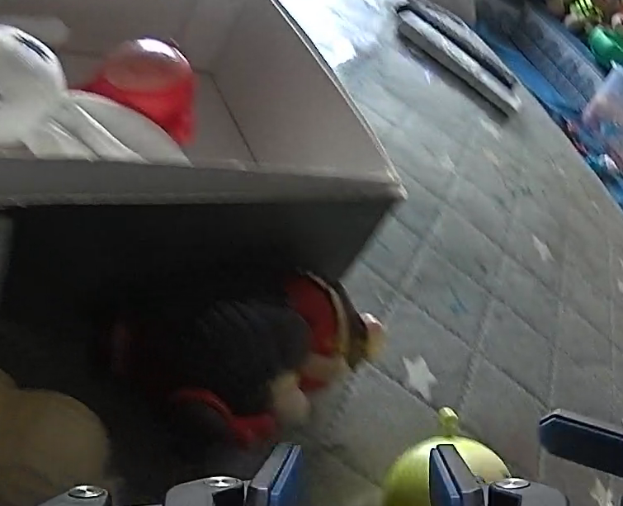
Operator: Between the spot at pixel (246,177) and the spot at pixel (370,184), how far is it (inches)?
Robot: 2.1 inches
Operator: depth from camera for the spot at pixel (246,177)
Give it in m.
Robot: 0.189 meters
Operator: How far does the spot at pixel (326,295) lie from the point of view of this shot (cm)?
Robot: 21.2 centimeters
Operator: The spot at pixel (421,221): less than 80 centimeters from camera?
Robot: Yes
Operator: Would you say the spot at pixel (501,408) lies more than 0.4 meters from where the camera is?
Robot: No
